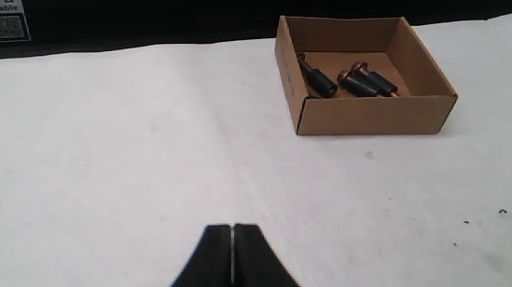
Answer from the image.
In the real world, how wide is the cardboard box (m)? The cardboard box: about 0.163m.
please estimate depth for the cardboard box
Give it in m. Estimated at 0.443m.
